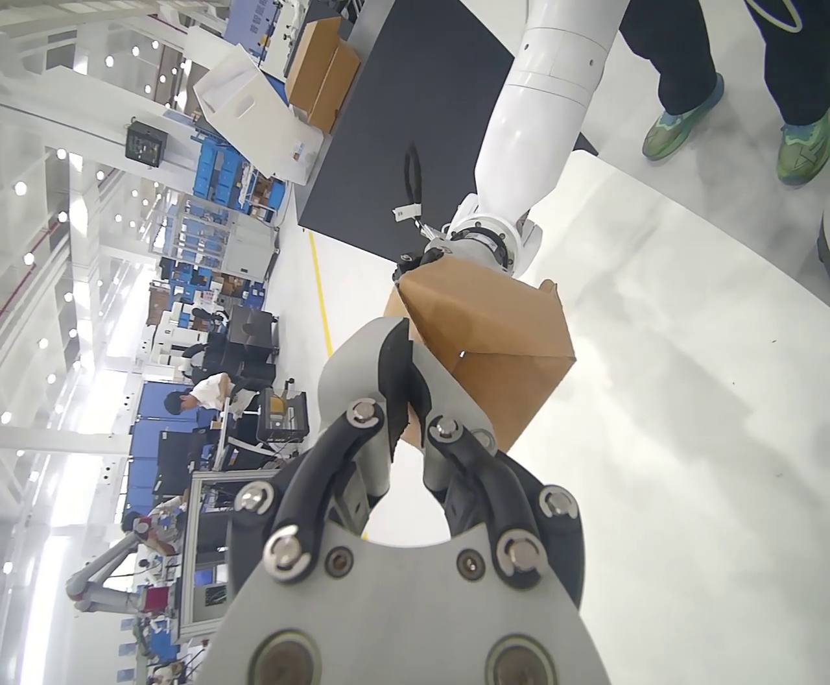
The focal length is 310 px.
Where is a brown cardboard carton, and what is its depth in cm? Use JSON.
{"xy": [511, 334], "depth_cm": 13.2}
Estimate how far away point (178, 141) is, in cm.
495.9
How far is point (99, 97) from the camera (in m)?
4.332
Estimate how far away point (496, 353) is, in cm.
13.5
